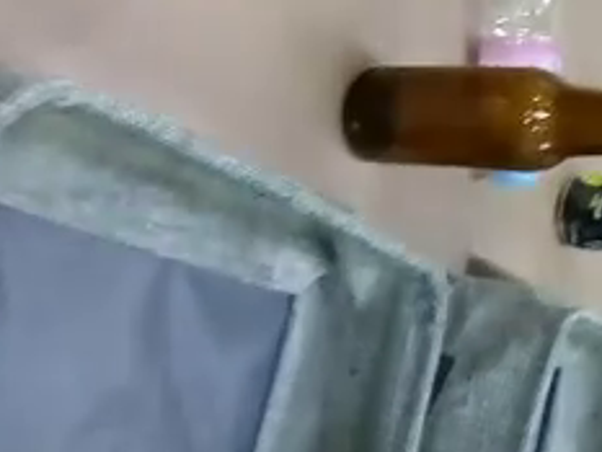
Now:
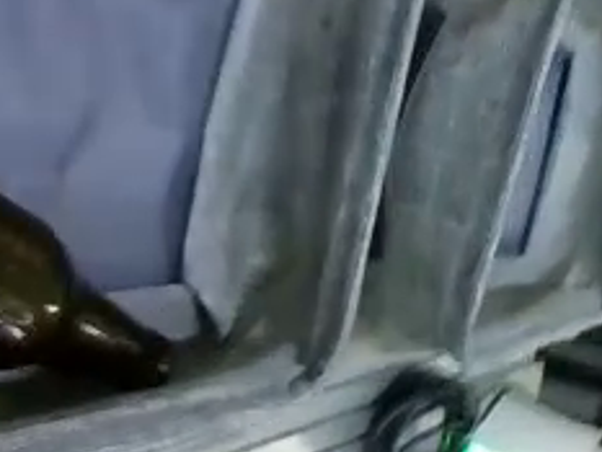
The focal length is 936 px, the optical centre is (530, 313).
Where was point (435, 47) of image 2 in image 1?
[445, 389]
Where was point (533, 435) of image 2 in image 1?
out of view
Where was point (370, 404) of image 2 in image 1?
out of view
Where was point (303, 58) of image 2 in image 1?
[332, 399]
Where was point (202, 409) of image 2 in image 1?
out of view
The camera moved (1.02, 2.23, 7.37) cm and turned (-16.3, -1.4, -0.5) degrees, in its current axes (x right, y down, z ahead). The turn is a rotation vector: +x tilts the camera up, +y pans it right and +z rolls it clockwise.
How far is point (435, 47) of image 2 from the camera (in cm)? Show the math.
Same point in image 1: (445, 389)
Lens distortion: too large to triangulate
Estimated depth ≈ 43.1 cm
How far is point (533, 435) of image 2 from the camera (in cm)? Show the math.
Same point in image 1: out of view, so can't triangulate
Estimated depth ≈ 100.5 cm
